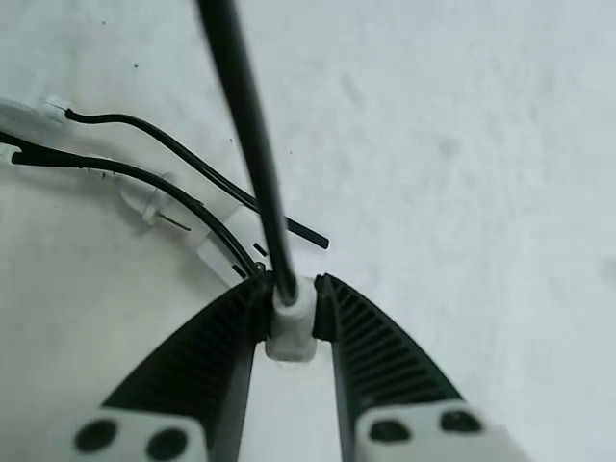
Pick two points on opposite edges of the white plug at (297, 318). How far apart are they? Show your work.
True size ≈ 1.2 cm
Edges: (272, 317), (314, 319)
Apparent size = √((314 - 272)² + (319 - 317)²) = 42 px
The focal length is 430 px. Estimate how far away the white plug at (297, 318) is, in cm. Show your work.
Distance = focal length × true size / apparent size = 430 × 1.2 / 42 = 12.3 cm
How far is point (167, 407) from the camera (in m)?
0.081
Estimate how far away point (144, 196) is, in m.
0.183
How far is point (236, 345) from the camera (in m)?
0.101
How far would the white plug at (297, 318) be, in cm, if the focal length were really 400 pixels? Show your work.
Distance = focal length × true size / apparent size = 400 × 1.2 / 42 = 11.4 cm
